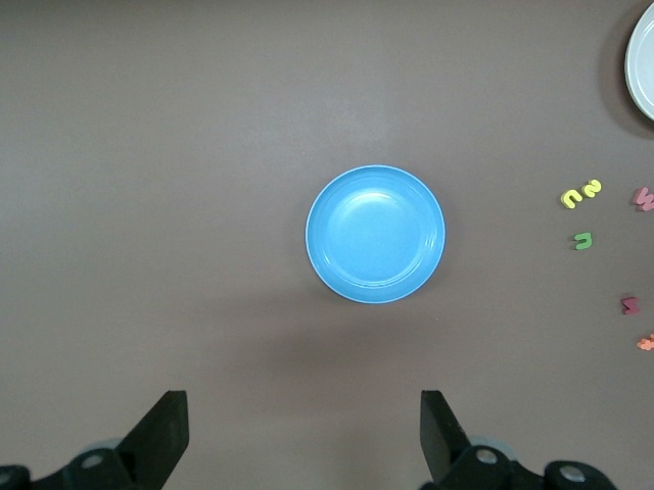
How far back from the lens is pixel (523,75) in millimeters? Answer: 558 millimeters.
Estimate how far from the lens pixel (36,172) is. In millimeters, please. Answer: 570 millimeters.
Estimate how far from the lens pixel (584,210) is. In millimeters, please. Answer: 583 millimeters.
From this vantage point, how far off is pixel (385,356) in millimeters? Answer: 610 millimeters.
